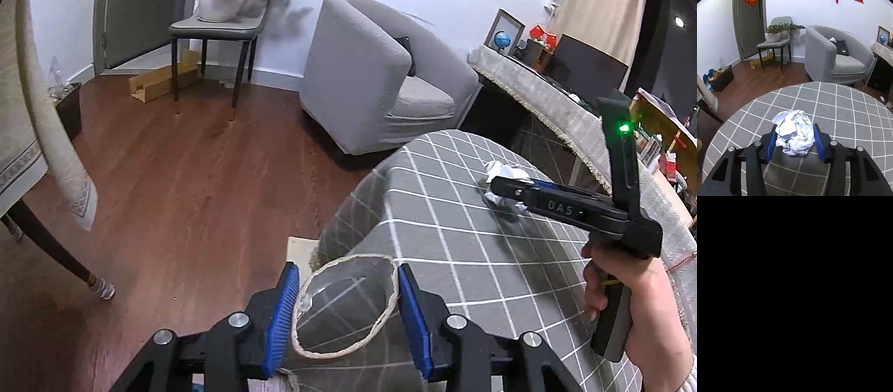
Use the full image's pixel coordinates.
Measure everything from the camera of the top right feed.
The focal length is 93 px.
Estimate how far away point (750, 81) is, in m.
1.16
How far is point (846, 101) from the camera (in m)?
0.18
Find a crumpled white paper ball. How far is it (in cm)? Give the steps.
Position in the image: (795, 136)
Opposite edges: (776, 133), (814, 132)
Size in pixels = √((814 - 776)² + (133 - 132)²) = 38 px
Real size ≈ 4.2 cm
Distance = focal length × real size / size in pixels = 93 × 4.2 / 38 = 10.3 cm
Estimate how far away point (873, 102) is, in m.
0.18
